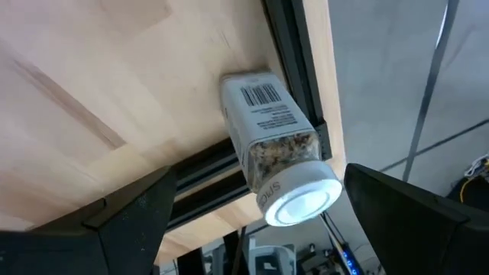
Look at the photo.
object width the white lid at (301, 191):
4.2 centimetres
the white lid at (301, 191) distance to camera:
12.9 centimetres
